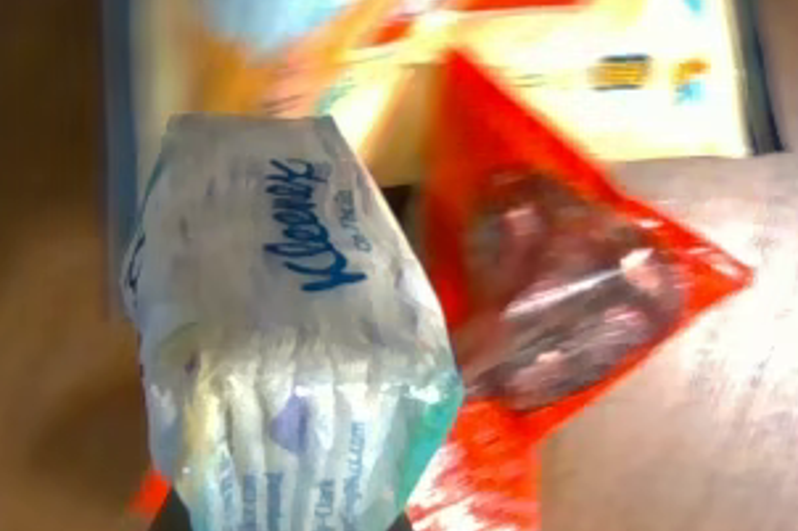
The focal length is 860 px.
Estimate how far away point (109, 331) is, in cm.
25.2
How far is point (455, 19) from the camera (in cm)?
22.4
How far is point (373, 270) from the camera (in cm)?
8.3
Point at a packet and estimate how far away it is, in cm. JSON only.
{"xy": [302, 387], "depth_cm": 7.0}
